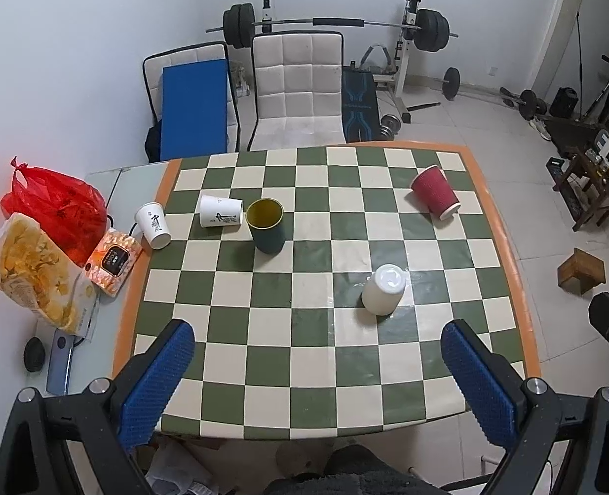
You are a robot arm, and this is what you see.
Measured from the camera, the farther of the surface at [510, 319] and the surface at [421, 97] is the surface at [421, 97].
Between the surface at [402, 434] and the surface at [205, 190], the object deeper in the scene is the surface at [402, 434].
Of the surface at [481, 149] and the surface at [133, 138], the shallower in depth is the surface at [133, 138].
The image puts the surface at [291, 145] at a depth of 120cm.
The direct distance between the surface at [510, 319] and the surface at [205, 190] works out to 76cm.
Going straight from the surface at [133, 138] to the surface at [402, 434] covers 159cm.
